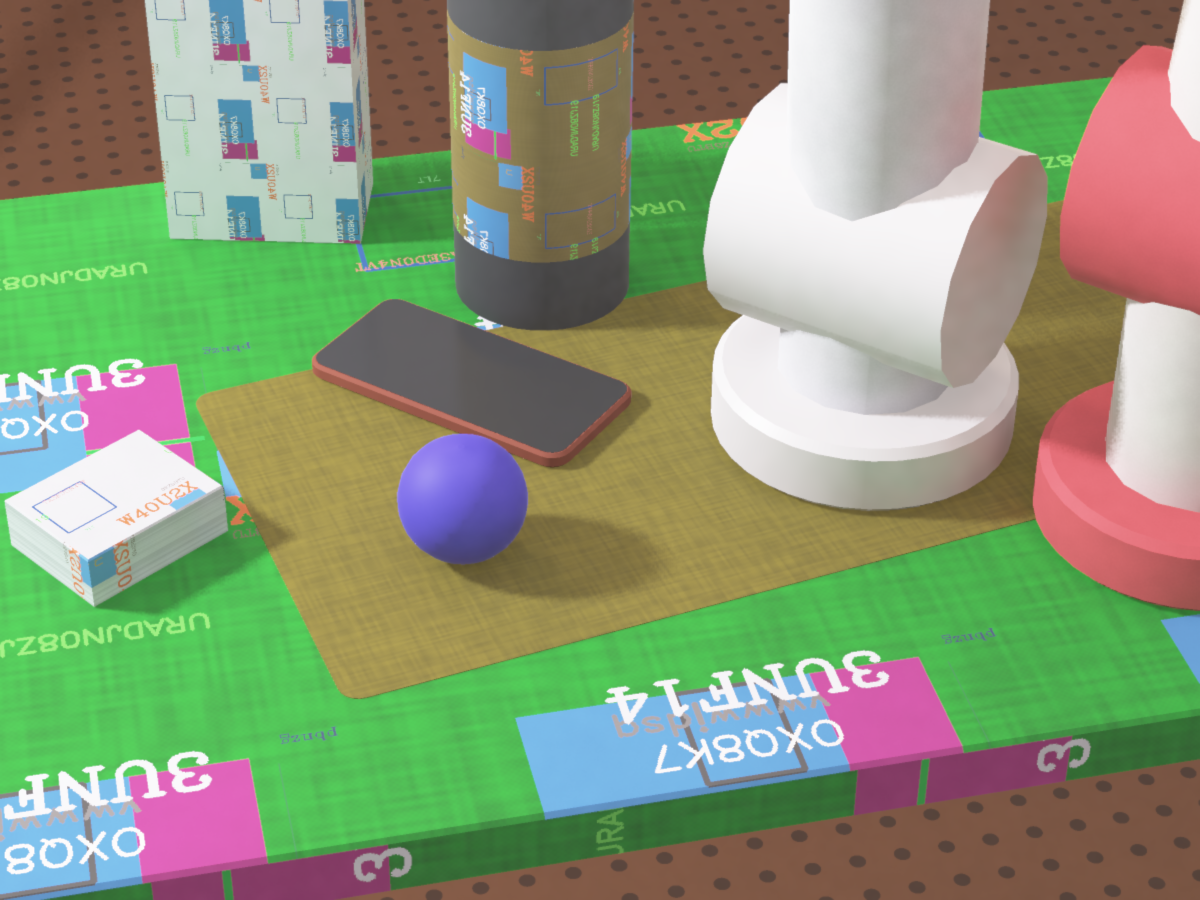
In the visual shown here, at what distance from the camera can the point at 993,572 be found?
1.171 m

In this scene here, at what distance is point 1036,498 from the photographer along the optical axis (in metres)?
1.193

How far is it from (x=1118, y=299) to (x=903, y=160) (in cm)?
26.4

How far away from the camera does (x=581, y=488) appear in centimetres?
121.6

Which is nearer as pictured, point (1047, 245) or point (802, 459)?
point (802, 459)

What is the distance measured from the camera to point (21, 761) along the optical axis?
42.14 inches

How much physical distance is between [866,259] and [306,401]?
0.949 feet

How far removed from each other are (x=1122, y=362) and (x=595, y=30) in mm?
286

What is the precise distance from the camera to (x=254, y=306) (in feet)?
4.373

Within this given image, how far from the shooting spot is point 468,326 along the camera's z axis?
51.38 inches

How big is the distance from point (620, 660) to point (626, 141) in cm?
28.8

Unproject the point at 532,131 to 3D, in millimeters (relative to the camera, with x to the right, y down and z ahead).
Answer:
(-32, -149, 1249)

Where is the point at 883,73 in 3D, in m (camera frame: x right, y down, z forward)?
(0.116, -0.154, 1.095)

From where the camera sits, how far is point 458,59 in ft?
4.107

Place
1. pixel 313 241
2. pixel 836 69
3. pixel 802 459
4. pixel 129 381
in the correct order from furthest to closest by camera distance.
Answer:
1. pixel 313 241
2. pixel 129 381
3. pixel 802 459
4. pixel 836 69

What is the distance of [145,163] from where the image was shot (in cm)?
327.0

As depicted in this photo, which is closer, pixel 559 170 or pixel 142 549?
pixel 142 549
